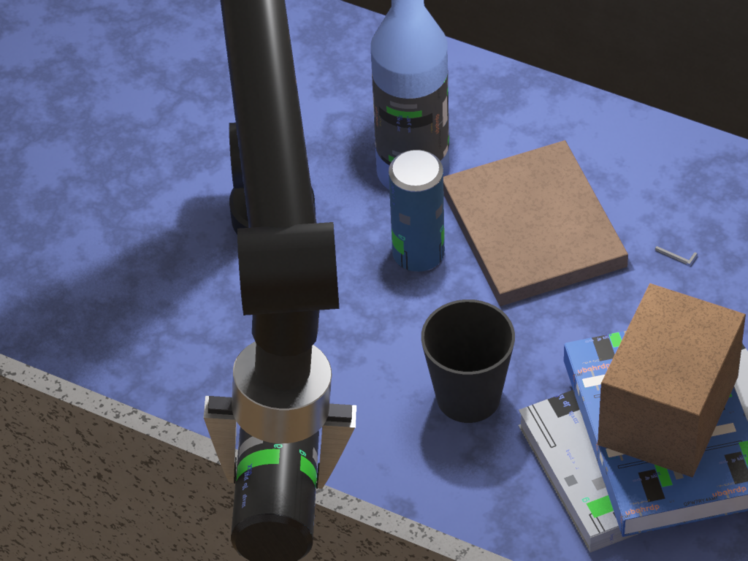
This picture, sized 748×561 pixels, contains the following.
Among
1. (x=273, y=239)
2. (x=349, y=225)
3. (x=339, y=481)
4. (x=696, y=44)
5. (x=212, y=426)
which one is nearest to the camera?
(x=273, y=239)

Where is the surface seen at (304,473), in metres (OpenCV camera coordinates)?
(-0.056, 0.156, 2.176)

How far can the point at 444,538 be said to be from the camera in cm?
224.7

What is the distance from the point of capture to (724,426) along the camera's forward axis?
99.05 inches

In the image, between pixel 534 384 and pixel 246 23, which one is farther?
pixel 534 384

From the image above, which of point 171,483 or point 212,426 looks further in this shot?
point 171,483

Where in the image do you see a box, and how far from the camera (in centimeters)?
(533, 223), 271.9 centimeters

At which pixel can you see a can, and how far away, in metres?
(417, 210), 2.632 metres

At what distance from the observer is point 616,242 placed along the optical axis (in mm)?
2700

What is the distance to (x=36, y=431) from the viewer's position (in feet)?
7.923

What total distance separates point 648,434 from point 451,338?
0.237 m

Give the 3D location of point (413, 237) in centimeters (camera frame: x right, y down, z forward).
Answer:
(3.9, -4.3, 266.4)

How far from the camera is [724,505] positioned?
2478 millimetres

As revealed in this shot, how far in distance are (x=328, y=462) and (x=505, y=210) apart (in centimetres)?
63.1

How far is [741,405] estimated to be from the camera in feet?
8.301

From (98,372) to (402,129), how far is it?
1.272 feet

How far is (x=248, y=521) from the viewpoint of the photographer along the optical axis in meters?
2.138

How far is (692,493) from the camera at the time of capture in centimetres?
247.0

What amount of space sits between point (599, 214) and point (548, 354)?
17.1cm
